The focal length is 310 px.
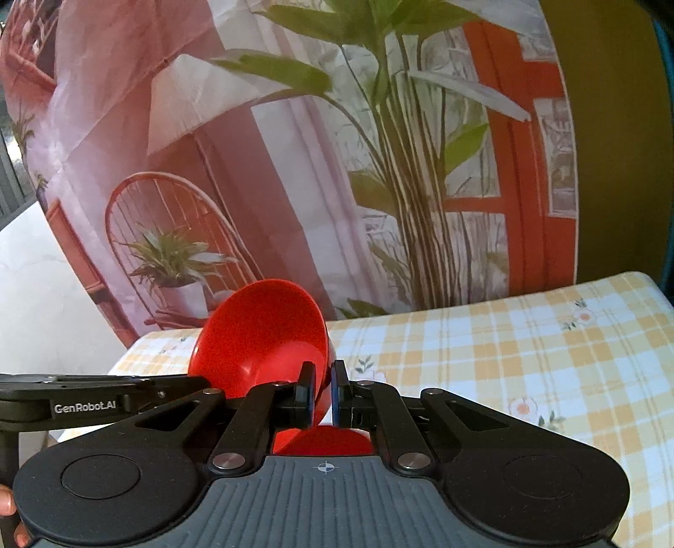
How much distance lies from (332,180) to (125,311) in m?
0.753

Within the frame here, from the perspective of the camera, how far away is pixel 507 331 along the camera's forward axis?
315mm

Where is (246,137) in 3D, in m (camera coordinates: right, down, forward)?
(-0.113, -0.221, 0.393)

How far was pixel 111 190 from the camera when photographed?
0.524 m

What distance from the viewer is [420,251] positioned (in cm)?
42.2

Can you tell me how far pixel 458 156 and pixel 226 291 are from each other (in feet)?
1.558

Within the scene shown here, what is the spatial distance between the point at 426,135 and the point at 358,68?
11.5 centimetres

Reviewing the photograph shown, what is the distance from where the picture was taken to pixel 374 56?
11.19 inches

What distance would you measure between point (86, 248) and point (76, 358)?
1.649ft

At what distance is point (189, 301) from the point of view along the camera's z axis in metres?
0.651

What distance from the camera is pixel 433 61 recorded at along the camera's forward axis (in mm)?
267

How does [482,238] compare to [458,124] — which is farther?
[482,238]

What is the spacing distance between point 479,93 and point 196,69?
37.9 cm

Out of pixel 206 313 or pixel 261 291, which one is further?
pixel 206 313

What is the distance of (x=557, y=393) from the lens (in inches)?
8.77

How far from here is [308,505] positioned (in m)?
0.045

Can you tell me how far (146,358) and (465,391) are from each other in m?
0.557

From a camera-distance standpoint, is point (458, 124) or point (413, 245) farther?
point (413, 245)

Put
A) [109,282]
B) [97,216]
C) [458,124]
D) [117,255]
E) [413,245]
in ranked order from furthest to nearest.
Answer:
1. [109,282]
2. [117,255]
3. [97,216]
4. [413,245]
5. [458,124]

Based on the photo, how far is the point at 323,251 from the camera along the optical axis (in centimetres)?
47.8

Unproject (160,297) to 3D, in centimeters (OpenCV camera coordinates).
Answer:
(-40.2, 0.9, 68.4)

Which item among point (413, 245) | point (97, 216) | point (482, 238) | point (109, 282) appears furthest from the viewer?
point (109, 282)

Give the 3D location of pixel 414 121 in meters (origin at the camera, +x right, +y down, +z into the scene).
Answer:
(0.102, -0.203, 0.319)
